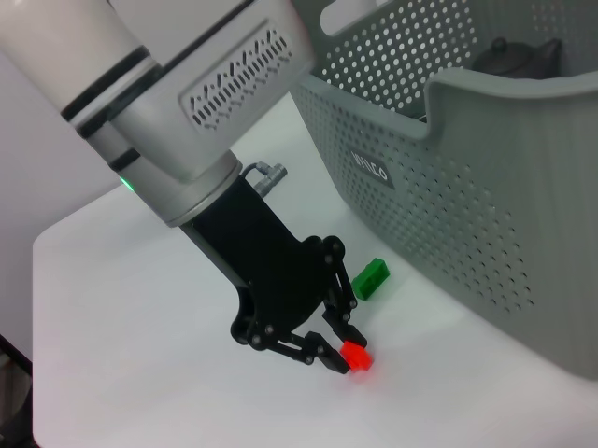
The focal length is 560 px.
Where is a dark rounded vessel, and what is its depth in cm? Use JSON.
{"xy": [521, 57], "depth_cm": 51.2}
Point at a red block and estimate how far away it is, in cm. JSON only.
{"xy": [356, 357], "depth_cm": 37.1}
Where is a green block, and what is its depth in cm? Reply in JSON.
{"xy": [370, 276], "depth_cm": 42.7}
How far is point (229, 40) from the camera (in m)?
0.258
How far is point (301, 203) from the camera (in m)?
0.571
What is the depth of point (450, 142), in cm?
26.0
